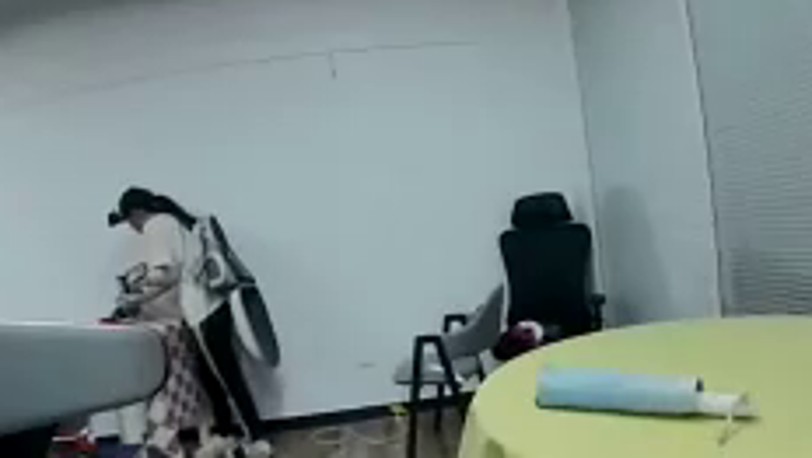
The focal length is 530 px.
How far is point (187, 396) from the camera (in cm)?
259.2
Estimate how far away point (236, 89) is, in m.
2.829
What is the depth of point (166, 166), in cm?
278.1
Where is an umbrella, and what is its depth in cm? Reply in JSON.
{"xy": [635, 393], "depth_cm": 75.6}
